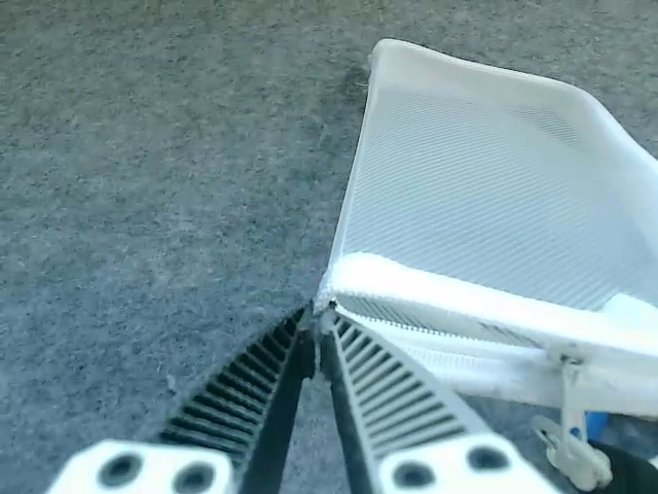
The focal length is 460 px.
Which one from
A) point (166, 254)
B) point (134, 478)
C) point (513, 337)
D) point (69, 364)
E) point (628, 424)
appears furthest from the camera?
point (166, 254)

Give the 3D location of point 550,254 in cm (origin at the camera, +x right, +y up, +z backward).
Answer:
(9.9, -0.4, -20.9)

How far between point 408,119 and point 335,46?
10.9cm

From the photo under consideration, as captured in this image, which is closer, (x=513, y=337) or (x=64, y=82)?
(x=513, y=337)

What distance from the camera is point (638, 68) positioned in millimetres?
300

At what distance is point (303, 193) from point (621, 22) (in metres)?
0.26

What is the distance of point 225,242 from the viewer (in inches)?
9.88

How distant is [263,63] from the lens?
0.32m

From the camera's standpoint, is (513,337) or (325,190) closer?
(513,337)

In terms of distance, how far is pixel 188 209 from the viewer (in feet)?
0.86

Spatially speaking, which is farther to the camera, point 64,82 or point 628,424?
point 64,82

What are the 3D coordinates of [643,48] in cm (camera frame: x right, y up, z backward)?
(21.0, 13.1, -31.0)

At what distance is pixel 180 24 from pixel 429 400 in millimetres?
356

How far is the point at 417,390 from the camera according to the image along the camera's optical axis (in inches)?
3.50

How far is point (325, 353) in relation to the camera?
11.4cm

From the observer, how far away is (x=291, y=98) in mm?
305

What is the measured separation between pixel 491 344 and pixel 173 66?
296 millimetres

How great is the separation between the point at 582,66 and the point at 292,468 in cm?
29.7

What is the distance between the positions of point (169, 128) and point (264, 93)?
0.07 m

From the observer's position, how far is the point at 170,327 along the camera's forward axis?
0.748ft

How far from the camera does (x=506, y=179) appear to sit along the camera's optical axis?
233 mm

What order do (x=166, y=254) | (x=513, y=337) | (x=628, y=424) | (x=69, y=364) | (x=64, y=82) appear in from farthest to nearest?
(x=64, y=82) → (x=166, y=254) → (x=69, y=364) → (x=628, y=424) → (x=513, y=337)

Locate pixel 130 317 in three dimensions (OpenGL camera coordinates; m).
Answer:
(-0.099, -0.036, -0.232)
